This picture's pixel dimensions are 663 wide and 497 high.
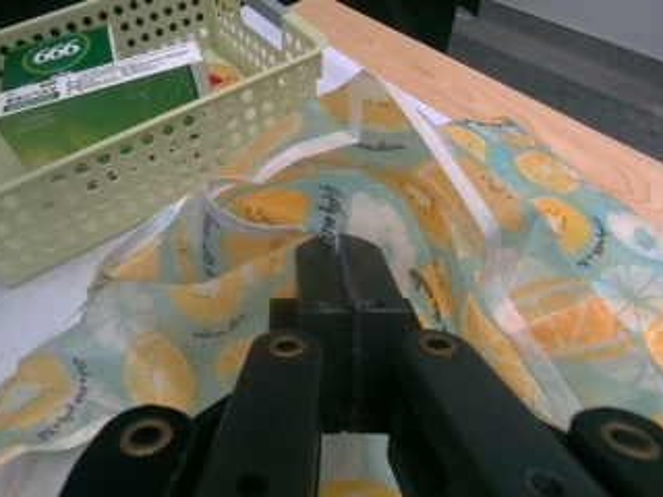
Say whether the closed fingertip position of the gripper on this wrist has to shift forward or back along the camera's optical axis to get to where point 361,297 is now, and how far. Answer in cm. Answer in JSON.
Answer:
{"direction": "back", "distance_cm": 3.0}

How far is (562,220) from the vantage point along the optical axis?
0.987ft

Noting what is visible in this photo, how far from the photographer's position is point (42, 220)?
0.904 feet

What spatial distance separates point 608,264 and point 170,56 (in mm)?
307

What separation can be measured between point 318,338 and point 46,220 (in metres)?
0.27

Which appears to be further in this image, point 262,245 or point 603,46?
point 603,46

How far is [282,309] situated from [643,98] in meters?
1.69

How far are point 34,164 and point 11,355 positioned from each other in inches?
5.03

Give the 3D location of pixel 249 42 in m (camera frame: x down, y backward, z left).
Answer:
(-0.192, -0.414, 0.077)

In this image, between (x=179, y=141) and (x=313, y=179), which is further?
(x=179, y=141)

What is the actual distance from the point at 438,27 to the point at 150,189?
1.27 m

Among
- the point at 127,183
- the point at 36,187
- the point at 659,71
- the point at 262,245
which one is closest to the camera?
the point at 262,245

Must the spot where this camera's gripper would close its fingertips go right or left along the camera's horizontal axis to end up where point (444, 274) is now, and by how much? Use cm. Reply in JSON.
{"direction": "right", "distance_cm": 4.0}

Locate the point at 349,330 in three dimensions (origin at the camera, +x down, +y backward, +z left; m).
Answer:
(0.015, -0.081, -0.003)

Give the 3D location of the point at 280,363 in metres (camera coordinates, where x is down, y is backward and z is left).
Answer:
(0.017, -0.067, 0.008)

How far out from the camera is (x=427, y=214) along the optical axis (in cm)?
15.7

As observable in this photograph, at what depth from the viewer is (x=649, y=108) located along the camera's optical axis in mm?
1395

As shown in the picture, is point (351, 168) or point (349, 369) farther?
point (351, 168)

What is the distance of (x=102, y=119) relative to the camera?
29.0 cm

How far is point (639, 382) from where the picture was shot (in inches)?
9.00

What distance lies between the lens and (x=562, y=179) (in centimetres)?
32.9

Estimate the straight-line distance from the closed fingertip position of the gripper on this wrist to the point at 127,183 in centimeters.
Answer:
23.6

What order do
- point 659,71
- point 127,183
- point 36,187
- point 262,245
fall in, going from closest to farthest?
point 262,245
point 36,187
point 127,183
point 659,71

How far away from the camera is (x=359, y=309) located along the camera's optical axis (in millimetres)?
79

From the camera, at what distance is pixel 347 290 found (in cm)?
8.7

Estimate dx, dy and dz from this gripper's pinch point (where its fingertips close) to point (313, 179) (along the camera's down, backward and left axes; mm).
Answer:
(-29, -35, 5)

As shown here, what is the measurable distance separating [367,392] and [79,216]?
0.918 feet
